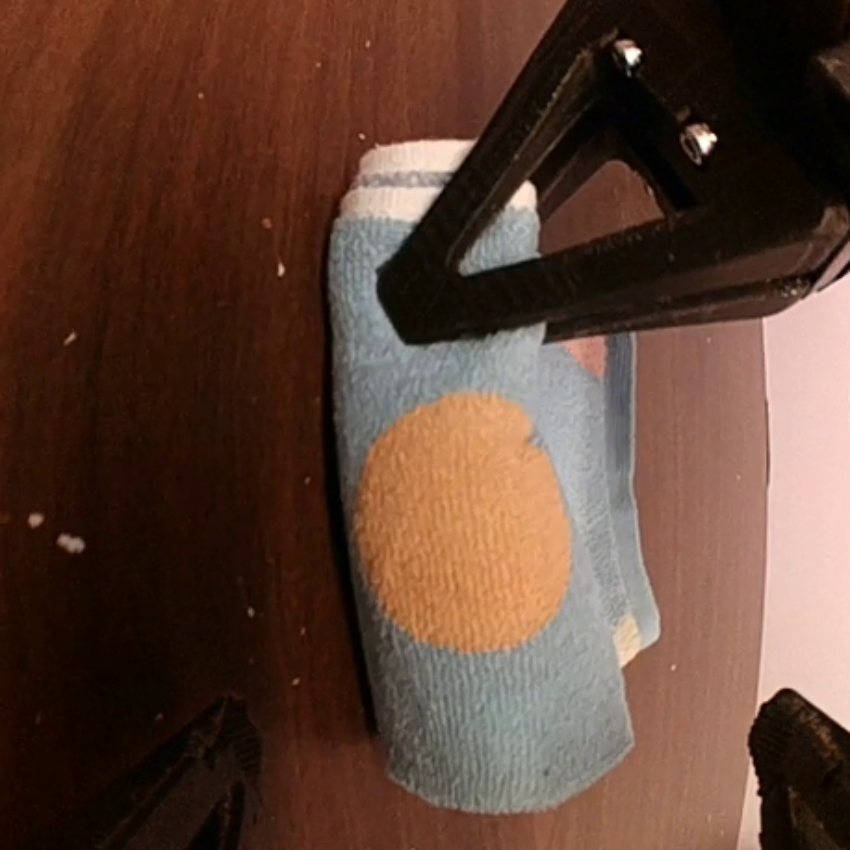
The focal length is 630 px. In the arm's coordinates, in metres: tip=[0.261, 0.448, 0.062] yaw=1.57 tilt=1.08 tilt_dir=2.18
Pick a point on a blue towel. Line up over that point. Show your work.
Blue towel: at (509, 609)
Going straight down, the gripper lands at: (436, 719)
Error right in the picture ≈ 0.007 m
Error up in the picture ≈ 0.020 m
Picture right, in the arm's axes = (cos(yaw), sin(yaw)) = (cos(1.57), sin(1.57)) = (0.001, 1.000)
Picture up, in the arm's axes = (-sin(yaw), cos(yaw)) = (-1.000, 0.001)
Move = error right × picture right + error up × picture up = 0.007 × (0.001, 1.000) + 0.020 × (-1.000, 0.001) = (-0.020, 0.007) m
New position = tip + move = (0.261, 0.448) + (-0.020, 0.007) = (0.241, 0.455) m
Distance to move = √((-0.020)² + 0.007²) = 0.021 m
Lined up before the move (within 0.02 m)? 0.021 ≥ 0.02, so no
